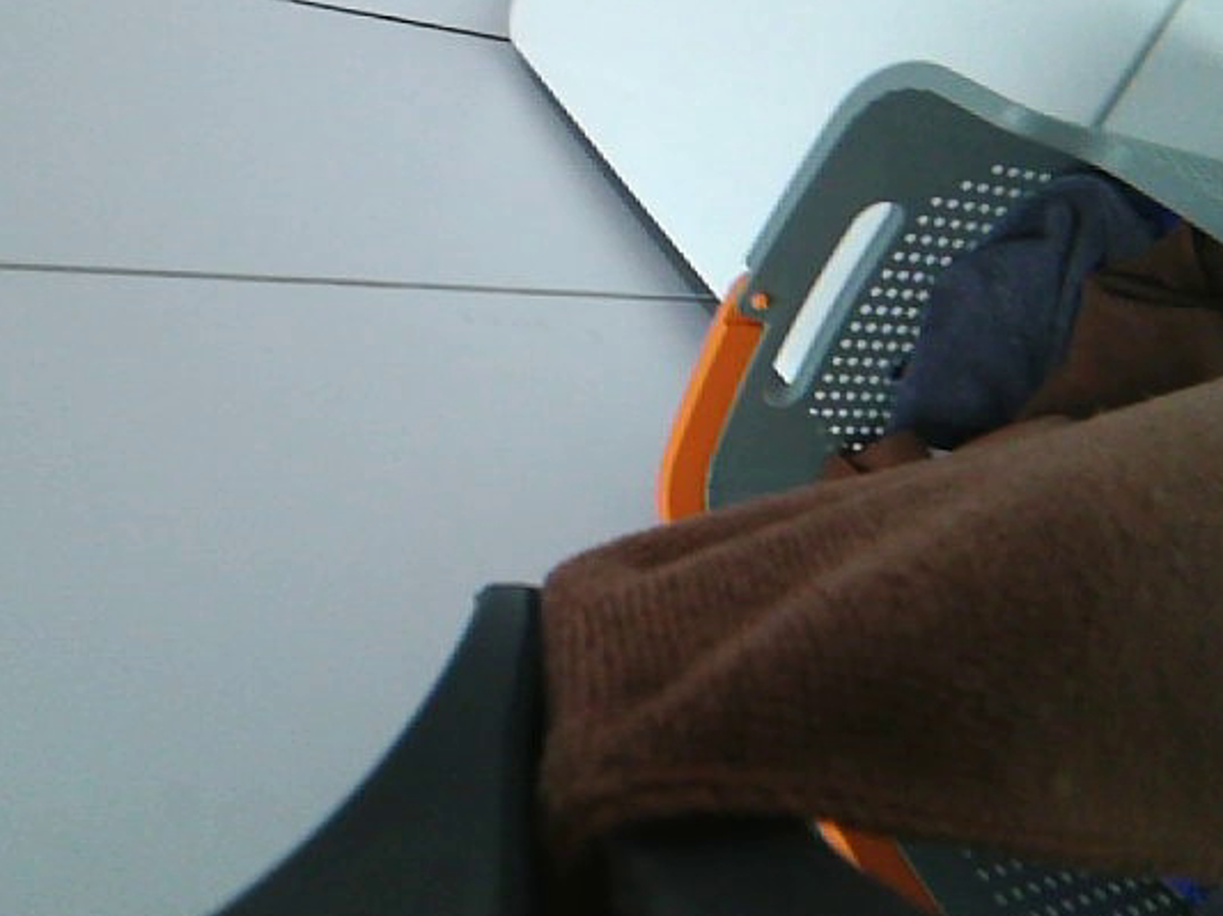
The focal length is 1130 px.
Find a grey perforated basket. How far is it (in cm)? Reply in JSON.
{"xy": [928, 143], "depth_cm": 43.2}
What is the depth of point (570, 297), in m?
0.847
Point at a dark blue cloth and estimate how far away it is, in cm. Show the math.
Position in the image: (1003, 301)
Opposite edges: (954, 262), (1065, 351)
Size in pixels = √((1065 − 954)² + (351 − 262)²) = 142 px
True size ≈ 5.9 cm
Depth = focal length × true size / size in pixels = 1130 × 5.9 / 142 = 47.0 cm
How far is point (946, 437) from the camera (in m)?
0.508
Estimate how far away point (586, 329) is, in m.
0.819
